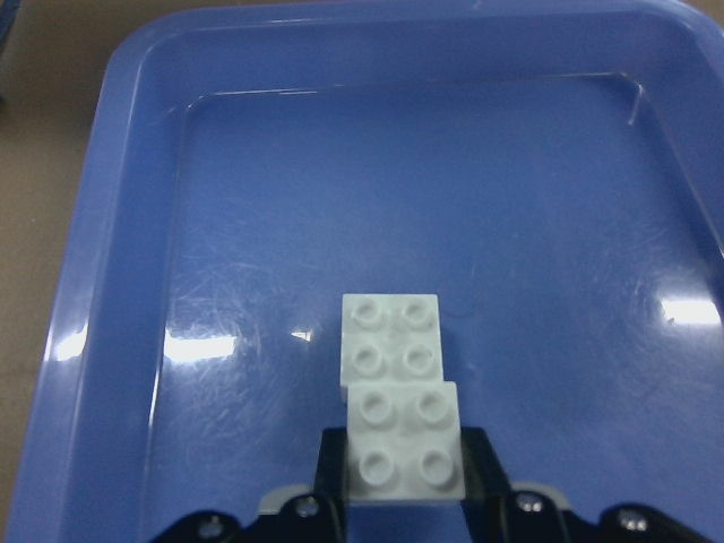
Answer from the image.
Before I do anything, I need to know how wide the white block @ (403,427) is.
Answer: Somewhere near 31 mm.
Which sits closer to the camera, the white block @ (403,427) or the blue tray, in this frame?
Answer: The white block, it seems.
